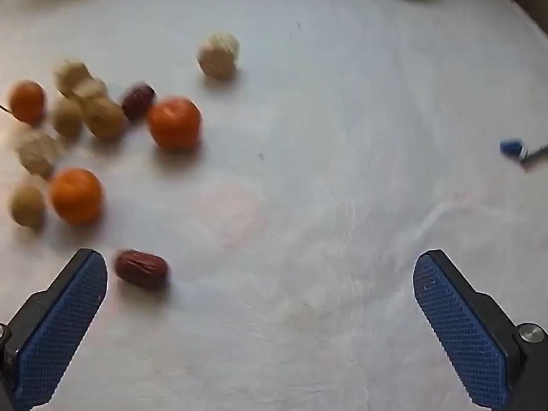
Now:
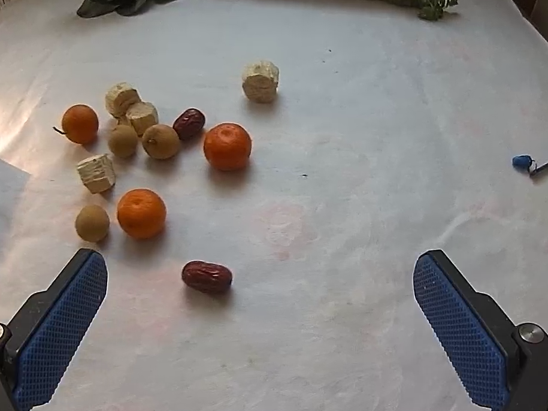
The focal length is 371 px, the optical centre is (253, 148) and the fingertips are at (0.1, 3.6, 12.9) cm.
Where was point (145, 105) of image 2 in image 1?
[94, 81]
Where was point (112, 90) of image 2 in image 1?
[60, 64]
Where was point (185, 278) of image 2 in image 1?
[118, 270]
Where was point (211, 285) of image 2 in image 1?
[144, 278]
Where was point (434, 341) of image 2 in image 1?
[419, 346]
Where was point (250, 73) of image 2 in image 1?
[206, 46]
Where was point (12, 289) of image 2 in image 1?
out of view
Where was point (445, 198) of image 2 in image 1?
[425, 186]
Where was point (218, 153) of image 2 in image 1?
[164, 130]
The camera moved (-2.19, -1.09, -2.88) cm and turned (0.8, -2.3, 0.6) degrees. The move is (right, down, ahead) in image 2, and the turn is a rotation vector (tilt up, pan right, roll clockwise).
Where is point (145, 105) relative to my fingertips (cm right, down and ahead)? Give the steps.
In image 1: (94, 81)
Lens distortion: too large to triangulate
Estimated depth ≈ 29.5 cm
Right of the camera ≈ -8.9 cm
Down from the camera ≈ -3.6 cm
Offset = (right, down, depth) - fingertips = (-8.9, -3.6, 29.5) - (0.1, 3.6, 12.9) = (-9.0, -7.2, 16.6) cm
Between the fingers? no
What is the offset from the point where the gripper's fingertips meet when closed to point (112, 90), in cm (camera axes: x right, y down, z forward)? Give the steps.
In image 1: (60, 64)
Lens distortion: too large to triangulate
Estimated depth ≈ 28.7 cm
Right of the camera ≈ -11.6 cm
Down from the camera ≈ -4.8 cm
Offset = (right, down, depth) - fingertips = (-11.6, -4.8, 28.7) - (0.1, 3.6, 12.9) = (-11.7, -8.4, 15.8) cm
Between the fingers? no
